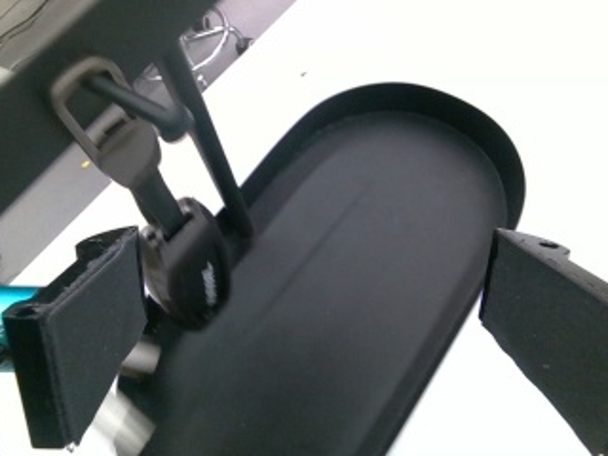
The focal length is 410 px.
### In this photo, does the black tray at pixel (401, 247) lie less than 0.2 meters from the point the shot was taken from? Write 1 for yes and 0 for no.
0

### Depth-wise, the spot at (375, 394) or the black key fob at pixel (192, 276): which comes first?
The black key fob at pixel (192, 276).

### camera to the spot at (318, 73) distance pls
0.341 meters.

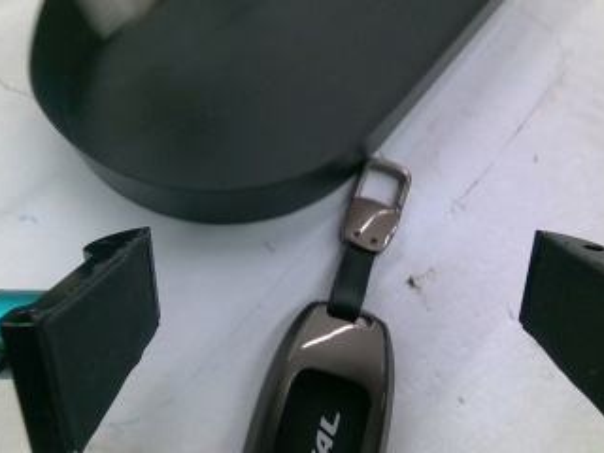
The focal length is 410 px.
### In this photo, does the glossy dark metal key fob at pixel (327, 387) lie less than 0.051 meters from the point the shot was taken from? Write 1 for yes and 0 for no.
0

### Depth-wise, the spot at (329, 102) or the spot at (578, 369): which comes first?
The spot at (578, 369).

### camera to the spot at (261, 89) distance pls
0.188 meters.

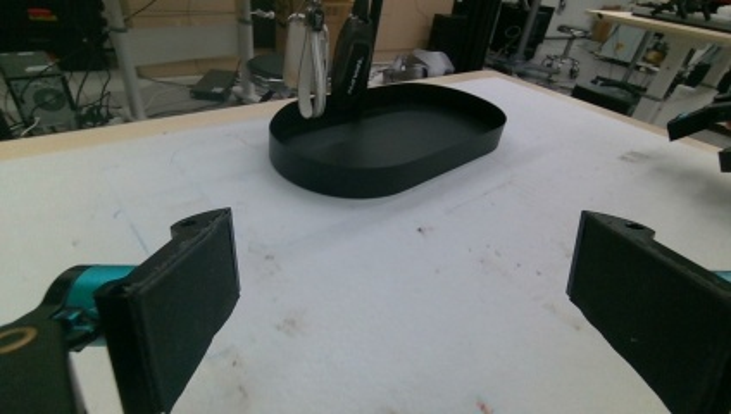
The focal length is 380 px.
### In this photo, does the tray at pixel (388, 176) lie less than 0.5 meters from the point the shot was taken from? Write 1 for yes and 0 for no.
1

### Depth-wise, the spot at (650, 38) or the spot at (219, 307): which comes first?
The spot at (219, 307).

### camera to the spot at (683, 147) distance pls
0.520 meters.

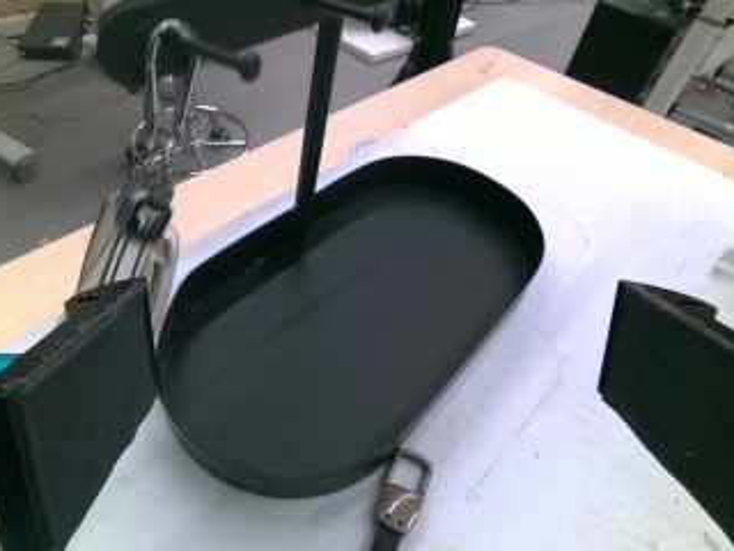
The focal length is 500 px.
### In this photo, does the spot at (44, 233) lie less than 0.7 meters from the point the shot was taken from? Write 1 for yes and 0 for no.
0

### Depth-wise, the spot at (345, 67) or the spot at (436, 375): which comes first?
The spot at (436, 375).

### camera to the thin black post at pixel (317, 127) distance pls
0.278 meters.

